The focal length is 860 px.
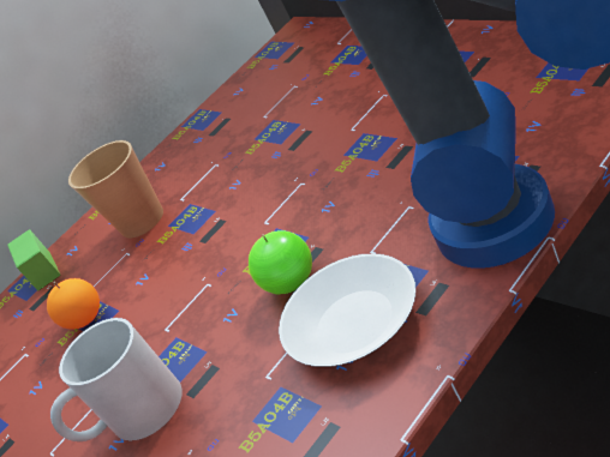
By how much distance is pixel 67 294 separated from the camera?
1008mm

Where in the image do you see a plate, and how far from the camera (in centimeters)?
(347,310), 85.4 centimeters

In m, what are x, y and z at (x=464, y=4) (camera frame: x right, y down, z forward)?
(0.216, -0.304, 1.169)

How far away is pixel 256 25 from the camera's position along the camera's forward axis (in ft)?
4.996

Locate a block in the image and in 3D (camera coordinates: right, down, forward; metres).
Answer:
(34,260), at (-0.349, 0.042, 1.126)

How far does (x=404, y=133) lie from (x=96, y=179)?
1.349 ft

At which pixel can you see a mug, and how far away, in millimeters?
(123, 389), 814 millimeters

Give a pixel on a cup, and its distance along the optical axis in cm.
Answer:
(119, 190), 108.7 cm

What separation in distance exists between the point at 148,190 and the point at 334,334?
1.307 ft

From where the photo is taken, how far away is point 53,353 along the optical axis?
1027mm

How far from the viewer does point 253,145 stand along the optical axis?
3.888 ft

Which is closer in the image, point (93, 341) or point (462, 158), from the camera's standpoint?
point (462, 158)

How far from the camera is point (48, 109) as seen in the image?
1.294 metres

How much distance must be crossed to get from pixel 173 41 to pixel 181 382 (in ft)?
2.315

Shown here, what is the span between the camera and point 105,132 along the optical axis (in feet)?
4.470

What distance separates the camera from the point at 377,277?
2.819 ft

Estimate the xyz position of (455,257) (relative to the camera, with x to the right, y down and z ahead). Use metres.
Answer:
(0.145, 0.028, 0.826)

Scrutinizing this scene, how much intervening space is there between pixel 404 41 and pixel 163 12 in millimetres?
787

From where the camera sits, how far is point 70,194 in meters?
1.342
